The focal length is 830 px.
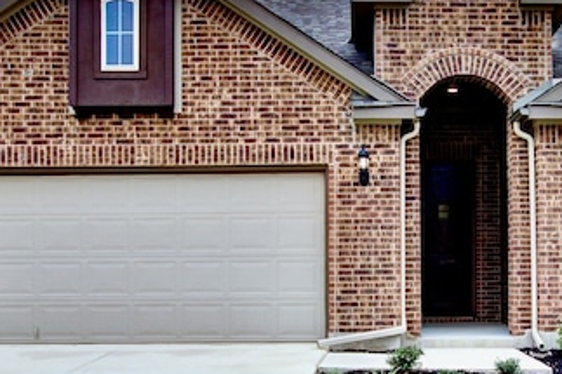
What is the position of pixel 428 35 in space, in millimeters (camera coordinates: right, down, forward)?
(2049, -2098, 11279)

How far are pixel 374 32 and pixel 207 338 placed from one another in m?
4.72

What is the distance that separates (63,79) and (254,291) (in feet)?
12.2

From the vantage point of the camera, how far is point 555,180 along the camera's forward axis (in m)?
10.6

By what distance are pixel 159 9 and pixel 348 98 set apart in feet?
8.93

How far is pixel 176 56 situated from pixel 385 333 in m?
4.47

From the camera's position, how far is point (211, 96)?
35.5 ft

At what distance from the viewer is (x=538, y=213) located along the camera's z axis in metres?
10.7

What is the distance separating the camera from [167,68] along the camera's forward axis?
422 inches

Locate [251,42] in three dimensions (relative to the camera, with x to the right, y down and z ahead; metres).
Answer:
(-0.39, -1.89, 10.79)

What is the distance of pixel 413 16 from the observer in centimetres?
1128

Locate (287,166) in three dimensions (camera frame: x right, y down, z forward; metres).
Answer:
(0.09, -0.28, 10.83)

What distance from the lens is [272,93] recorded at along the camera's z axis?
35.4 feet

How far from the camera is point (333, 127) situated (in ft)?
35.2

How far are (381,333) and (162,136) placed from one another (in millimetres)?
3798

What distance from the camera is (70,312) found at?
36.7 feet

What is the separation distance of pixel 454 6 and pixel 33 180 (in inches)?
243

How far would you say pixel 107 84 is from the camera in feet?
35.2
